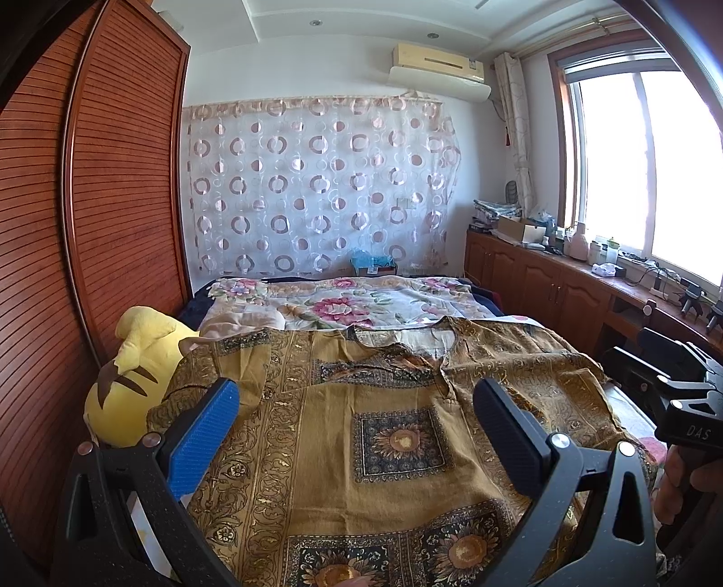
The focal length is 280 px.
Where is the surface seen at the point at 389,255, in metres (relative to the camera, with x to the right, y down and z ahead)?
(0.271, -0.377, 2.138)

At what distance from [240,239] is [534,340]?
1.983 m

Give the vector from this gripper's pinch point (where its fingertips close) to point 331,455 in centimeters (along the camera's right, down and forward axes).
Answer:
(-2.3, 11.3, 11.5)

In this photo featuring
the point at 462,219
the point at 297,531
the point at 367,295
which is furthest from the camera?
the point at 462,219

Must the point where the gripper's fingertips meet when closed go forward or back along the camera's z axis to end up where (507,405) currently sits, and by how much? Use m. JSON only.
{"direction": "back", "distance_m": 0.050}

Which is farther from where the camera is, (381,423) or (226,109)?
(226,109)

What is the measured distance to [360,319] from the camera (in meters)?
1.102

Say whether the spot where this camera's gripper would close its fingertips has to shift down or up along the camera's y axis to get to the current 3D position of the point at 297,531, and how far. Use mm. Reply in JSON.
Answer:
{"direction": "down", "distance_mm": 144}

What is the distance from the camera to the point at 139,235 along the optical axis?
761mm

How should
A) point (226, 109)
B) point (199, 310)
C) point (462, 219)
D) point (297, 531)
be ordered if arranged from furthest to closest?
point (462, 219), point (226, 109), point (199, 310), point (297, 531)

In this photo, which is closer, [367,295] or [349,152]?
[367,295]

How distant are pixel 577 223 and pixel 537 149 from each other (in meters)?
0.717

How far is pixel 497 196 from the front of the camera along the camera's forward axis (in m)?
2.062

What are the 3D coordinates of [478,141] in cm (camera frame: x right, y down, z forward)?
(103.0, -135.7, 187.0)

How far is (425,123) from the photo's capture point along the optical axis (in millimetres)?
1773

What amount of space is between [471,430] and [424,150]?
2103mm

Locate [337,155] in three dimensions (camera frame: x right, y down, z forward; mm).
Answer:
(-125, -1074, 1815)

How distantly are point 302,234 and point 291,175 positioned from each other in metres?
0.450

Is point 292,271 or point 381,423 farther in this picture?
point 292,271

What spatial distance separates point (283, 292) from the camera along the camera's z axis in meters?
1.323

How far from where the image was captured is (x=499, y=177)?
78.84 inches

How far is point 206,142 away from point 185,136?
21.1 cm

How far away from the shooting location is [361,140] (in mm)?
1789

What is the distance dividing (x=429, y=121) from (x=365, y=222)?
977 mm

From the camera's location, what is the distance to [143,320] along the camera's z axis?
46.7 centimetres

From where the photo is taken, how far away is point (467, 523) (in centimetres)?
15.8

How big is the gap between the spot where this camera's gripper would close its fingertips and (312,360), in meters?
0.280
